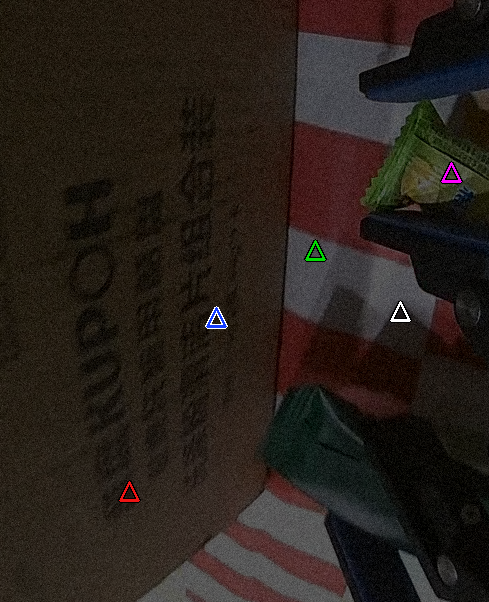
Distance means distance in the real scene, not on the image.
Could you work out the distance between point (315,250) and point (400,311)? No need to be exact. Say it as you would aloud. Four centimetres.
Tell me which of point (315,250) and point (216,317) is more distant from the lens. Point (315,250).
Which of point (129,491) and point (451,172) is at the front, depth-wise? Point (451,172).
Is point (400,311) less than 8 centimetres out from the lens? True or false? False.
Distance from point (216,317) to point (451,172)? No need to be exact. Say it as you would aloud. Eight centimetres.
